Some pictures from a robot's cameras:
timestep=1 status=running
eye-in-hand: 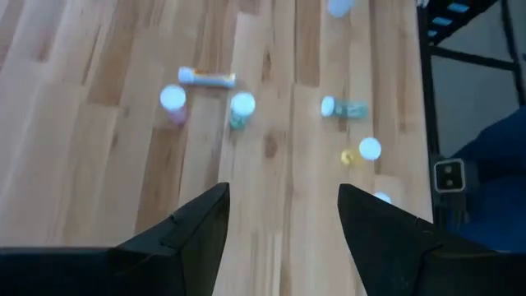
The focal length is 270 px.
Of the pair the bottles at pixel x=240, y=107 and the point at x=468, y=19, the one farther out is the point at x=468, y=19.
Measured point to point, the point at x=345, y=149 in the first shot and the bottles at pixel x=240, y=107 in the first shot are 172mm apart.
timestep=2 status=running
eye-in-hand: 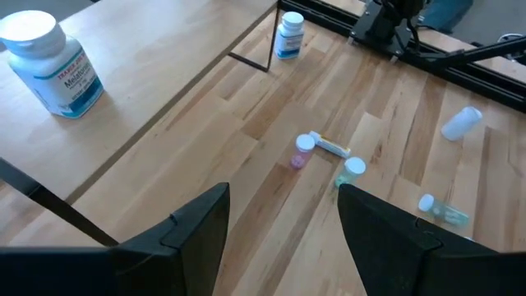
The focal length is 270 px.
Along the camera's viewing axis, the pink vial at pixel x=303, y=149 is 376mm out.
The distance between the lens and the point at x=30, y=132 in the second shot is 243mm.
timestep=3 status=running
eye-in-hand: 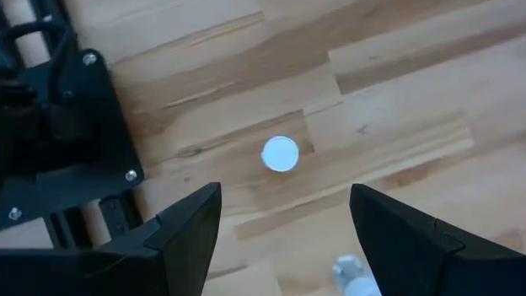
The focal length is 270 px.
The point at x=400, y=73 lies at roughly 261mm from the camera.
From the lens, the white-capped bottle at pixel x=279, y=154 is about 202mm away.
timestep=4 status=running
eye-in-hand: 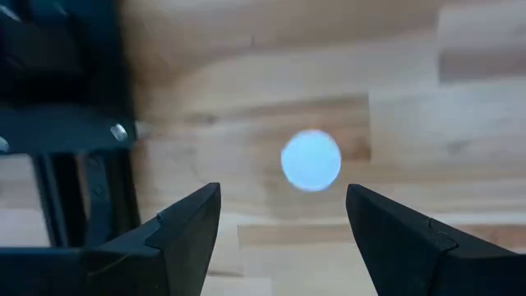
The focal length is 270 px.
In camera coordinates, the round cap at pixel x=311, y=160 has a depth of 120mm.
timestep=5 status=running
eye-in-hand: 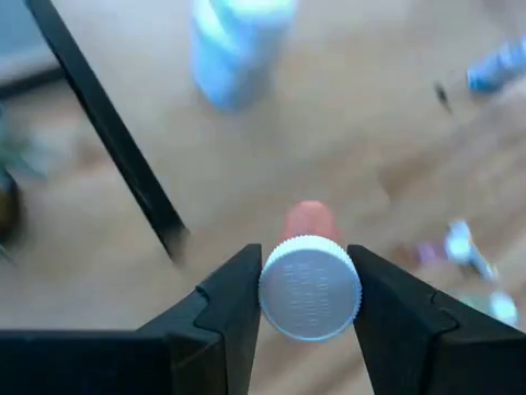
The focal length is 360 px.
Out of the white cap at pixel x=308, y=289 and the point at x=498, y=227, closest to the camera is the white cap at pixel x=308, y=289.
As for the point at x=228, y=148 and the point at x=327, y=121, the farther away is the point at x=327, y=121.
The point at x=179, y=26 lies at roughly 247mm from the camera.
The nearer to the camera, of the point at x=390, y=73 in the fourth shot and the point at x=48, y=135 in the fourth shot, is the point at x=390, y=73 in the fourth shot.
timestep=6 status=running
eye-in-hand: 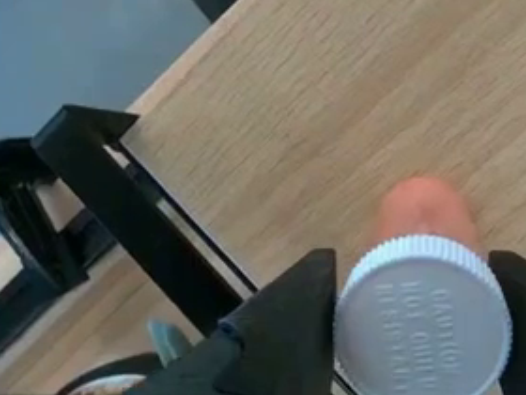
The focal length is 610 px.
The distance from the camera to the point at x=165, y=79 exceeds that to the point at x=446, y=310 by 76mm.
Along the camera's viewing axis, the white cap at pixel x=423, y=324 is 86mm out.
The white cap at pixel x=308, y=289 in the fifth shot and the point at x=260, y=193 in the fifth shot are 300mm apart.
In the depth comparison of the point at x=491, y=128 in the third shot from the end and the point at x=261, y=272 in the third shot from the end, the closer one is the point at x=491, y=128 in the third shot from the end.
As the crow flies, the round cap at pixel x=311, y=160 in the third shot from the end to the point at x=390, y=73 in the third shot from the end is 88mm.
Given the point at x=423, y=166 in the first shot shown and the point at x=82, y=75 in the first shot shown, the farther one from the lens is the point at x=423, y=166 in the first shot shown.
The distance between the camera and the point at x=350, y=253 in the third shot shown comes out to 270mm.
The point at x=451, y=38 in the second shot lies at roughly 648mm from the camera.
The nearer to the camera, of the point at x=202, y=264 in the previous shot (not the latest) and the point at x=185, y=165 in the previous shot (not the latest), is the point at x=185, y=165 in the previous shot (not the latest).
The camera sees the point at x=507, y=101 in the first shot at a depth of 1661mm.
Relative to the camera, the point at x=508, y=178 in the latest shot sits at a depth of 137mm.
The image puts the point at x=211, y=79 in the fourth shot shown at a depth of 186mm.
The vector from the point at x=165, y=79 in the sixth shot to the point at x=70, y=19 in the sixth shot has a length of 1159mm.
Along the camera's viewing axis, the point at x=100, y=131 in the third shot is 234mm out.
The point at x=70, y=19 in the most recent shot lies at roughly 1225mm from the camera.
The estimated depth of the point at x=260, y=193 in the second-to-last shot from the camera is 385mm.
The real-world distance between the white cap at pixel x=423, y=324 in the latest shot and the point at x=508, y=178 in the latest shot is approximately 66mm.
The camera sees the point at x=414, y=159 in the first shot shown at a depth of 403mm.
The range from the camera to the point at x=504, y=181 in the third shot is 267mm.
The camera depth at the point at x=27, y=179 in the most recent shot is 318mm.
